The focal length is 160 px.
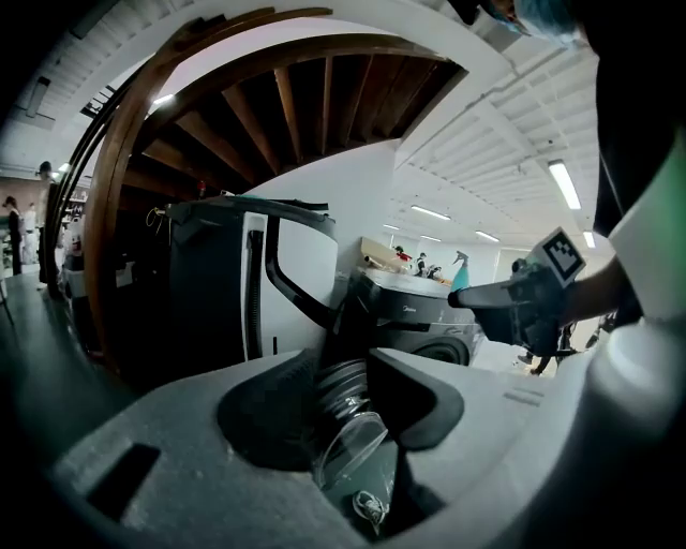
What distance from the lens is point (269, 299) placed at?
51.5cm

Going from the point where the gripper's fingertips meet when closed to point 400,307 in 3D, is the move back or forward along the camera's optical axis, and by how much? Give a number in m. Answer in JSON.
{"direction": "forward", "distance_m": 0.378}

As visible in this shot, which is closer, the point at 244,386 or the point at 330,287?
the point at 244,386

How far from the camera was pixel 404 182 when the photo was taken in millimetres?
3044

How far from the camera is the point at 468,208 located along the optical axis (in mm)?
3191

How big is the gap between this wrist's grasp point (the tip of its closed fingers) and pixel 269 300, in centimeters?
48.0

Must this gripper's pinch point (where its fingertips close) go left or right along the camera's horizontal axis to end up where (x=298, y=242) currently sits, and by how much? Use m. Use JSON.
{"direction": "left", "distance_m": 0.156}

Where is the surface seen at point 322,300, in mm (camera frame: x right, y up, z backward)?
(-79, -117, -628)

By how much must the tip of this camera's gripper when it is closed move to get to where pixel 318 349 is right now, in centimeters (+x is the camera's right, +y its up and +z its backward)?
(-10.9, -28.6, -54.9)

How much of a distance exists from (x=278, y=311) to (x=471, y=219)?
5.21 m

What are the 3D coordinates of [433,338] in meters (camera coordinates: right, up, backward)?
(0.332, -0.244, -0.518)

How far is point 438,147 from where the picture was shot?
1726 mm

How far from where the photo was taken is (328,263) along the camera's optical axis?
63.2 cm

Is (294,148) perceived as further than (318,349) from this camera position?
Yes

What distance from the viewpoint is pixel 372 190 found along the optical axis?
5.962 feet

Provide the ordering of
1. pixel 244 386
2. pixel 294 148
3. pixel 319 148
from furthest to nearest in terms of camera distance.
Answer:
1. pixel 319 148
2. pixel 294 148
3. pixel 244 386

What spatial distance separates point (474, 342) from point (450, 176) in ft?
9.86

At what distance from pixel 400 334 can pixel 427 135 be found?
2.05 m

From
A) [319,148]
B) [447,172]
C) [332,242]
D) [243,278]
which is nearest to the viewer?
[243,278]

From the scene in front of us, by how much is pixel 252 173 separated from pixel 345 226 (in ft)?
3.77

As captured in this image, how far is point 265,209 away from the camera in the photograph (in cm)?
47.9

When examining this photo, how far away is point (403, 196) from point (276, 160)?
3.35 m

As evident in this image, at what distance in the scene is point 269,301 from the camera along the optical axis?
1.693ft

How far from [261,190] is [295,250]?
147.1 cm

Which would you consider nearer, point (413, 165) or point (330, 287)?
point (330, 287)

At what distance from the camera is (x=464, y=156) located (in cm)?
168.0

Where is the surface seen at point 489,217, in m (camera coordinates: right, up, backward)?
(3.707, 1.363, -3.135)
